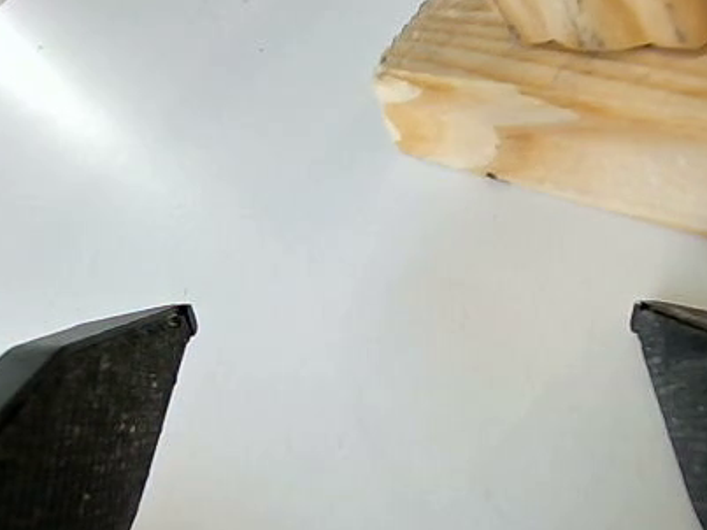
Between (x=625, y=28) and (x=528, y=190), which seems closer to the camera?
(x=625, y=28)

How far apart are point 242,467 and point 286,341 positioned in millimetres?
31

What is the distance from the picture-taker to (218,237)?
17.3cm

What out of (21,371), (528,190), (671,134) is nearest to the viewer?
(21,371)

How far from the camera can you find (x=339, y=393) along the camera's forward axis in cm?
11.8

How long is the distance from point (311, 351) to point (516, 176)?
0.067 metres

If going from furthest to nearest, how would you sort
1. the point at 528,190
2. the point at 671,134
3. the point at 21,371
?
the point at 528,190
the point at 671,134
the point at 21,371

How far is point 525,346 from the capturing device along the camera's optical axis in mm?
105

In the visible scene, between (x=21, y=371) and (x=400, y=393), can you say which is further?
(x=400, y=393)

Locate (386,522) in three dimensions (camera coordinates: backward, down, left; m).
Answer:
(-0.097, 0.048, -0.006)

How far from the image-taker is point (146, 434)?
86mm

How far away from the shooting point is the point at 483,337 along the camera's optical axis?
0.362 feet

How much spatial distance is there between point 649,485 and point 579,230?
5.5 cm

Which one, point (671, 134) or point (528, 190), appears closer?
point (671, 134)

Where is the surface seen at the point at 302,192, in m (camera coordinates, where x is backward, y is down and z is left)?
(-0.167, -0.022, 0.015)

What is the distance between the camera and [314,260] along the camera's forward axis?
0.147m

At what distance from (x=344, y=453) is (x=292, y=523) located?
17mm

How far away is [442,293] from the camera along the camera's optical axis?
12.2cm

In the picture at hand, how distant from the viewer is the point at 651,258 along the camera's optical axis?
105 millimetres

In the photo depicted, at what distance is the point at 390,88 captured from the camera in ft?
0.458

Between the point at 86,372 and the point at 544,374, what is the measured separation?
0.078 meters

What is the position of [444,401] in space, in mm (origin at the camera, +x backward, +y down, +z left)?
(-106, 28, -19)

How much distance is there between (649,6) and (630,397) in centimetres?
6.8
